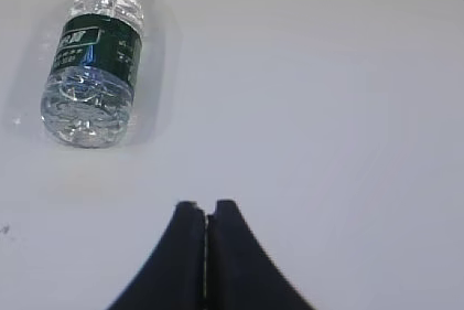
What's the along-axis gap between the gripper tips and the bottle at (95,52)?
About 10.1 in along the axis.
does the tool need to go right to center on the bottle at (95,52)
No
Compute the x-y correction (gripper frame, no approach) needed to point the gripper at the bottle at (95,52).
Shift 2.8 in left and 1.9 in down.
